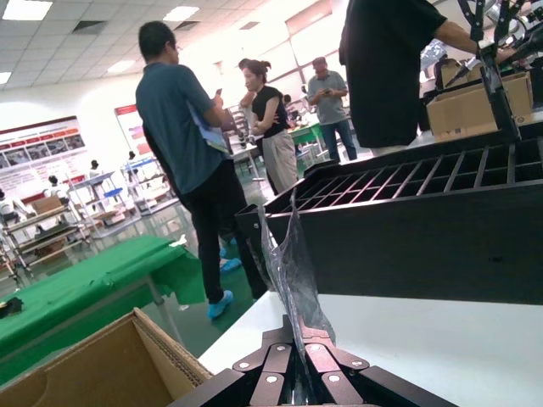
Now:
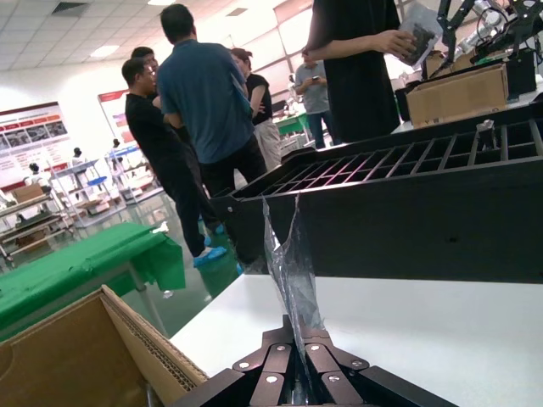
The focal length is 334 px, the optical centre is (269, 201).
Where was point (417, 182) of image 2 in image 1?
[453, 200]
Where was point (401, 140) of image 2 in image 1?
[428, 153]
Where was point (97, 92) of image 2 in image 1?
[114, 106]
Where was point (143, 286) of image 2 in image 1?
[161, 299]
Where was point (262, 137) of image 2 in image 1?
[277, 148]
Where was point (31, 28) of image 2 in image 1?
[53, 46]
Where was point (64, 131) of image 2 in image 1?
[82, 144]
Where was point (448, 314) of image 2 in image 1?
[494, 339]
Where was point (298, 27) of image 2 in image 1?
[309, 39]
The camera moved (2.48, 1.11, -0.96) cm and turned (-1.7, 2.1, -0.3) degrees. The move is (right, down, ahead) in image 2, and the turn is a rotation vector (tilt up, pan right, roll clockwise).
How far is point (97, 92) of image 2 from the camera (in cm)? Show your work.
Match in image 1: (114, 106)
Lens distortion: small
With the camera's turn undone = (114, 106) rotated by (1.7, -2.1, 0.3) degrees = (98, 92)
Shift in x = 98 - 97 = 1 px, too small to triangulate
Depth by eye ~ 729.1 cm
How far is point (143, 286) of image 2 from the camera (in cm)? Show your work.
Match in image 1: (161, 299)
Lens distortion: small
With the camera's turn undone = (161, 299) rotated by (1.7, -2.1, 0.3) degrees = (148, 289)
Shift in x = 148 - 143 = 5 px, too small to triangulate
Depth by eye ~ 140.3 cm
